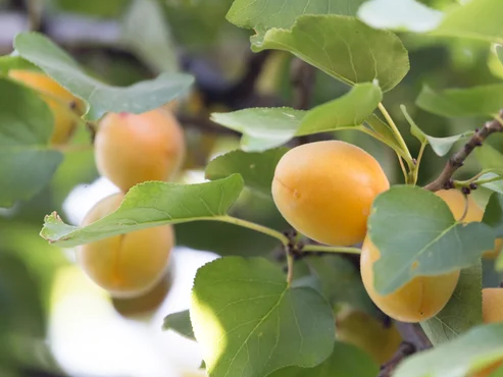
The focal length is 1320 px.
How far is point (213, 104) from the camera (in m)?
0.91
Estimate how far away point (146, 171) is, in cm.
69.4
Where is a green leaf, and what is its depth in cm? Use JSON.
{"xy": [151, 209], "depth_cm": 51.9}
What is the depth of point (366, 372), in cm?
67.0
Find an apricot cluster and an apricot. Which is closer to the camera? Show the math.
Apricot cluster: pixel (127, 169), depth ≈ 68.9 cm
Apricot: pixel (328, 191), depth ≈ 50.7 cm
Comparison: 50.7 < 68.9
Closer: apricot
